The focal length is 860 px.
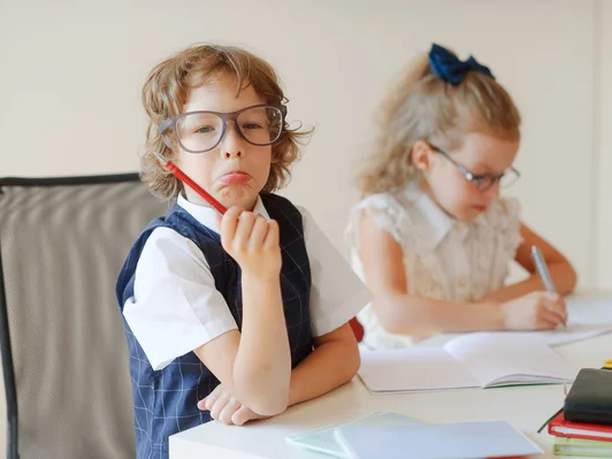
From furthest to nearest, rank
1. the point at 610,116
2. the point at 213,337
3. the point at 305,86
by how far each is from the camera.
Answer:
the point at 610,116 > the point at 305,86 > the point at 213,337

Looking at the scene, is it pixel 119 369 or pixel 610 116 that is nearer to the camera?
pixel 119 369

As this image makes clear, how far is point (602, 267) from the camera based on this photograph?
3.57 meters

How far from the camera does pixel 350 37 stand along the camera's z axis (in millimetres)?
2894

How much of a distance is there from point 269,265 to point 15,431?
1.92 feet

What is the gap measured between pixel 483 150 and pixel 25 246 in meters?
1.02

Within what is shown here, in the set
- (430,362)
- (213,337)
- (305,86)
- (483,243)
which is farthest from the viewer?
(305,86)

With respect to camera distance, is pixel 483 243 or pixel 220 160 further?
pixel 483 243

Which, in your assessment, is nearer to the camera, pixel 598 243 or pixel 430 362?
pixel 430 362

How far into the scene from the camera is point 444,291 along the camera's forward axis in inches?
79.4

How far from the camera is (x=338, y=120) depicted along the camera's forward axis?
9.53 ft

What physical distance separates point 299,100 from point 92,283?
1494 millimetres

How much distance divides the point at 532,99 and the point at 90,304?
2411mm

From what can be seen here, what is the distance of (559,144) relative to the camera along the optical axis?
136 inches

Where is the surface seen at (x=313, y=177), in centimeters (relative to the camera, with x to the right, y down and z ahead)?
(3, -17, 289)

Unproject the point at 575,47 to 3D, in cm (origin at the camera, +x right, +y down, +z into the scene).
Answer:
(107, -72, 340)

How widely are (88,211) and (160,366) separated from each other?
0.43 m

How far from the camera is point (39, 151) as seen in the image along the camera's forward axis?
7.25 feet

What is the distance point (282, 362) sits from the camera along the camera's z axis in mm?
1060

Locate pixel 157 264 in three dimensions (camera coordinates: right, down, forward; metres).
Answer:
(-0.20, 0.05, 1.14)

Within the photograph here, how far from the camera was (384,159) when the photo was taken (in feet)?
6.89

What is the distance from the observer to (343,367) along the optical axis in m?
1.25

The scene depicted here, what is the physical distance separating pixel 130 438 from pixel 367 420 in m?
0.55
